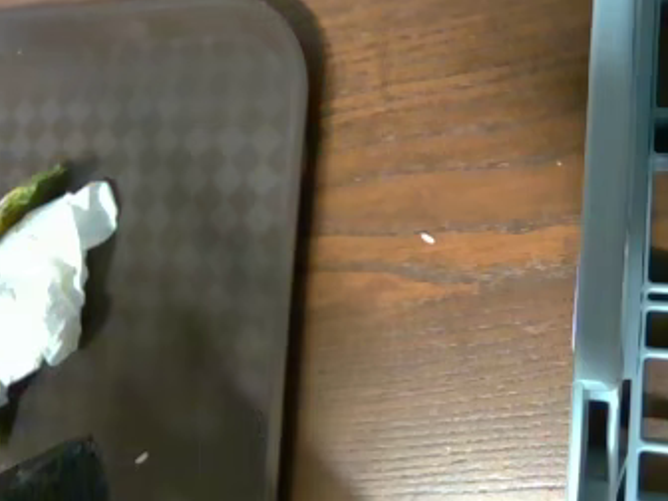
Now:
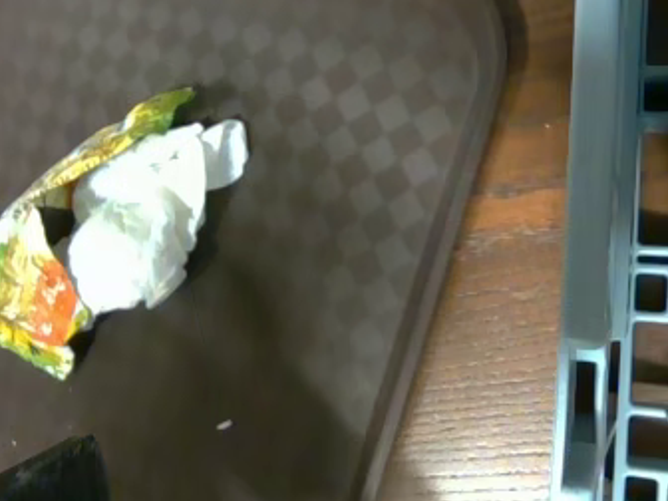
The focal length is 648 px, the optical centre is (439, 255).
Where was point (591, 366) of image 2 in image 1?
[604, 405]
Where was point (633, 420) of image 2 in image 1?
[643, 456]
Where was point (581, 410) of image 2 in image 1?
[594, 447]
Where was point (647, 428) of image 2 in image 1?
[657, 464]
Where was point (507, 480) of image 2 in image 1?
out of view
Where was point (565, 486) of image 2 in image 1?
out of view
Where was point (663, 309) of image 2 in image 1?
out of view
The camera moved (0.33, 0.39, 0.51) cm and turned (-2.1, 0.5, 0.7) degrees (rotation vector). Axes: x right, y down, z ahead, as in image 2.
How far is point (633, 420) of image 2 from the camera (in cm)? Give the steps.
Same point in image 1: (643, 456)
Lens distortion: small
With the camera's turn undone = (643, 456) rotated by (2.1, -0.5, -0.7) degrees = (637, 427)
Disparity in y = 427 − 420 = 7 px, too small to triangulate
Depth by eye ≈ 21.9 cm
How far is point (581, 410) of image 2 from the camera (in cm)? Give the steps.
Same point in image 1: (594, 447)
Lens distortion: small
With the camera's turn undone = (594, 447) rotated by (2.1, -0.5, -0.7) degrees = (589, 419)
Disparity in y = 419 − 410 = 9 px, too small to triangulate
Depth by eye ≈ 14.1 cm
